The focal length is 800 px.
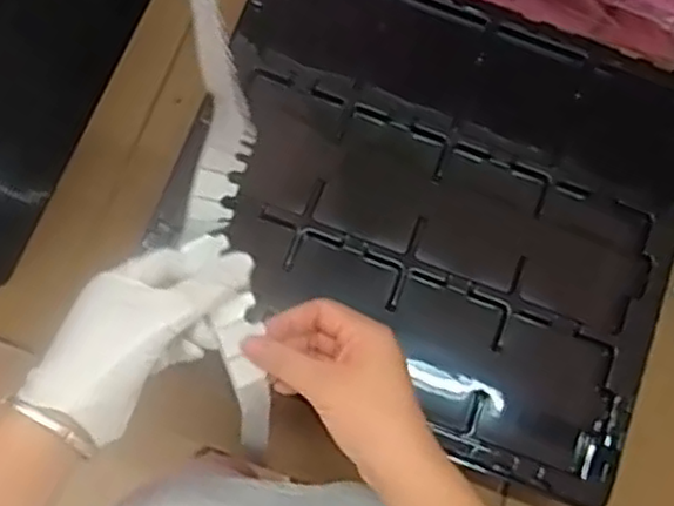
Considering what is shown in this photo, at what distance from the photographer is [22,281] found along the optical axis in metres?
0.683

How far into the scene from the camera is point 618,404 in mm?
578

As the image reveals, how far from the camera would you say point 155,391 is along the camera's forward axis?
2.538 feet

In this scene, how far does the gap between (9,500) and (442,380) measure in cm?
29.2

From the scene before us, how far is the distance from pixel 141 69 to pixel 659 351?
1.665 feet

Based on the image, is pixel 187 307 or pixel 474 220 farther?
pixel 474 220

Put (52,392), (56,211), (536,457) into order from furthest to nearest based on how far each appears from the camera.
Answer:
(56,211) → (536,457) → (52,392)

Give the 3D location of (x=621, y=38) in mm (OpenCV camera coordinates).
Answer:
(255, -192, 706)

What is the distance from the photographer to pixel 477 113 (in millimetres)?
614

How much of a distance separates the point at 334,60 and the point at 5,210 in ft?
0.910

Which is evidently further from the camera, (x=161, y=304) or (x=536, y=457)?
(x=536, y=457)

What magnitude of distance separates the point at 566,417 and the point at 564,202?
158 millimetres

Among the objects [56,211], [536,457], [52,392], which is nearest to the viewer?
[52,392]

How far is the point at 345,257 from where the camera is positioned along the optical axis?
0.594 m

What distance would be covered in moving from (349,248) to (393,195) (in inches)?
2.07

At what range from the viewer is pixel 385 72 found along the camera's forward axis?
61.7 centimetres

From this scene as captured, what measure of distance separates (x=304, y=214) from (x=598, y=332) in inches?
9.10

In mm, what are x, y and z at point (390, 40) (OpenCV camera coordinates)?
(42, -166, 617)

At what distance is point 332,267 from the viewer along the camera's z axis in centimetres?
59.2

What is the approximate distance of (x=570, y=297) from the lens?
0.590 metres

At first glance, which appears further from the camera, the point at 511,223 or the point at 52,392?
the point at 511,223

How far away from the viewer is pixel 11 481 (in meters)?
0.433

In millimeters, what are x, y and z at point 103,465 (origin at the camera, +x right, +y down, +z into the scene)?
(-216, 196, 752)
